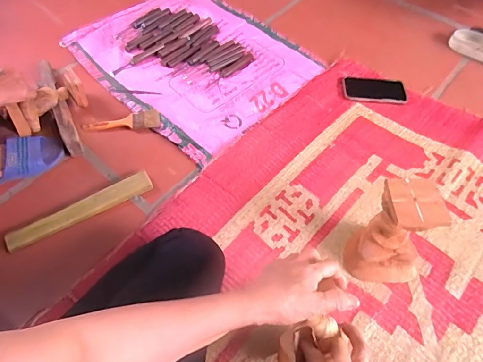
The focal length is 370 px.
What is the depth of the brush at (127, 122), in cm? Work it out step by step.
Edges: (82, 126), (161, 122)
Real span across the line of sight ≈ 18.8 cm
Span in pixels = √((161 − 82)² + (126 − 122)²) = 79 px
Distance = focal length × real span ÷ span in pixels = 370 × 18.8 ÷ 79 = 88.1 cm
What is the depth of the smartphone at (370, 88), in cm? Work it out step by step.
Edges: (342, 88), (406, 92)
Real span across the line of sight ≈ 15.8 cm
Span in pixels = √((406 − 342)² + (92 − 88)²) = 64 px
Distance = focal length × real span ÷ span in pixels = 370 × 15.8 ÷ 64 = 91.3 cm
